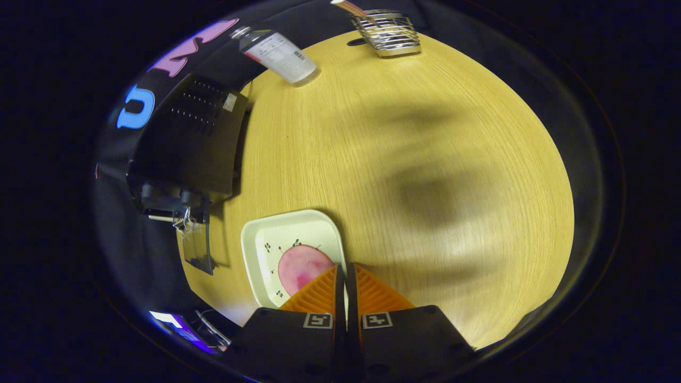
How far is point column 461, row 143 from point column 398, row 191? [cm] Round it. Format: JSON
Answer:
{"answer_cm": 7}
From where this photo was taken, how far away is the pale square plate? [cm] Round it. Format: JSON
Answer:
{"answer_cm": 19}
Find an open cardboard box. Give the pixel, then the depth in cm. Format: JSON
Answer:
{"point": null, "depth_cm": null}
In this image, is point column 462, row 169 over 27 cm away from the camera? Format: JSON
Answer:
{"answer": false}
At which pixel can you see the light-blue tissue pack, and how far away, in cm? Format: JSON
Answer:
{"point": null, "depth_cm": null}
